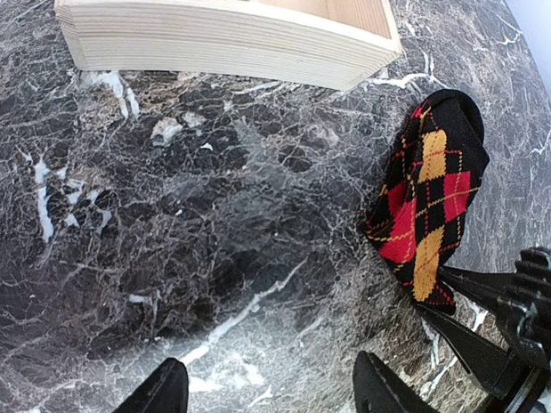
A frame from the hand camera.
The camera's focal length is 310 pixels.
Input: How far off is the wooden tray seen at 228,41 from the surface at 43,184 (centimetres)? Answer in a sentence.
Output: It's about 11.0 cm.
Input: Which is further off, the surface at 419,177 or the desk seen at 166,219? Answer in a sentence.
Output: The surface at 419,177 is more distant.
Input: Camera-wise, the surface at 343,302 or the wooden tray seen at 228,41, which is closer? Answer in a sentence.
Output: The wooden tray seen at 228,41 is in front.
